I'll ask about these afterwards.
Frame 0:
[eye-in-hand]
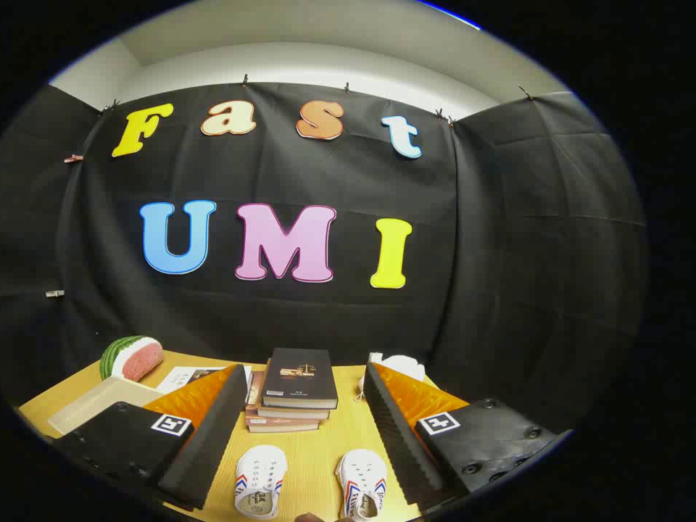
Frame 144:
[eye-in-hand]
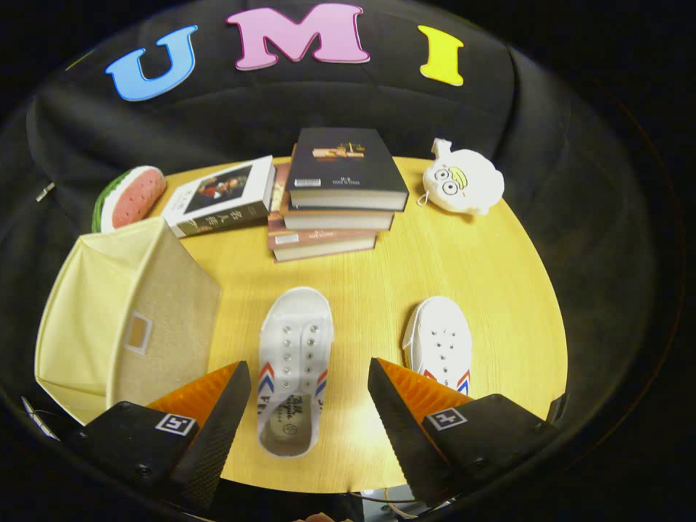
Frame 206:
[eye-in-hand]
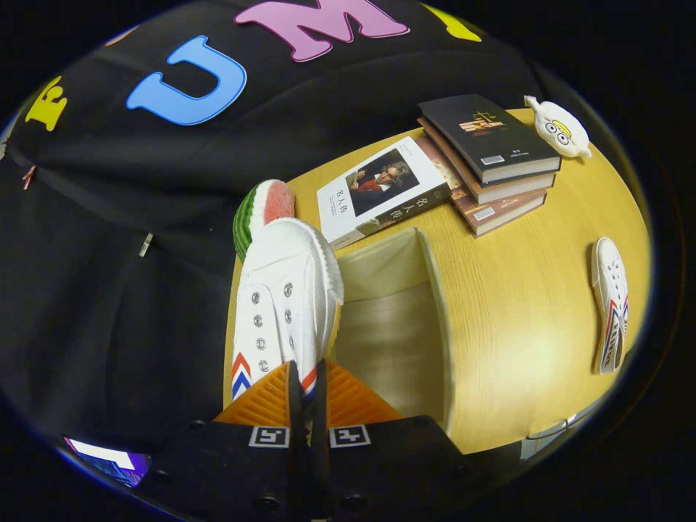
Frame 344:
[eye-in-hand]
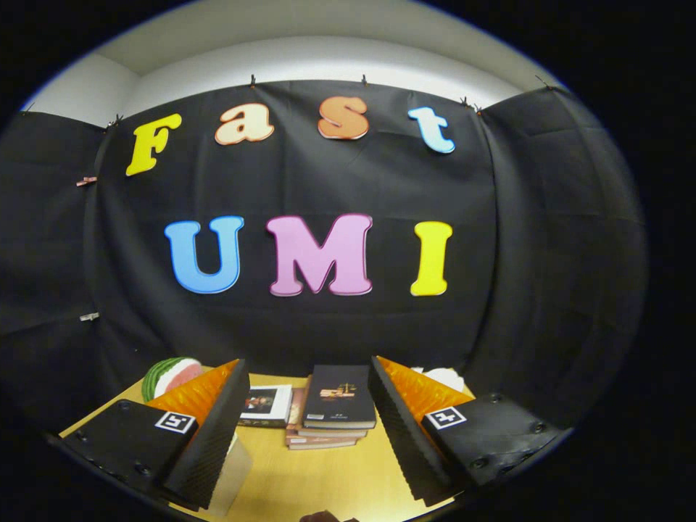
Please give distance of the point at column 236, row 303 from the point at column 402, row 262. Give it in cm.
67.0 centimeters

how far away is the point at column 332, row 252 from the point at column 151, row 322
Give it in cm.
88.4 centimeters

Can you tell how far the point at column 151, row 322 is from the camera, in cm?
76.0 centimeters

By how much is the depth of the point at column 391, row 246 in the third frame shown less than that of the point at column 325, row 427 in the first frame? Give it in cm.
20.3 centimeters

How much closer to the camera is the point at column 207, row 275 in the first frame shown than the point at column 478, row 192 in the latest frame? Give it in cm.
12.5 centimeters

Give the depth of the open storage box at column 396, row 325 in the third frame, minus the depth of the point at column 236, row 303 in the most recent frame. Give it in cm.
-46.4 centimeters

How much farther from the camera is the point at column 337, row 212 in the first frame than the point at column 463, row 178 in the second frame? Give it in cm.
51.3 centimeters

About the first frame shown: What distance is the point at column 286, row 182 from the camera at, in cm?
87.5 centimeters

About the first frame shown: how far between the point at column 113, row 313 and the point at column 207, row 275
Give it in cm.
55.0 centimeters

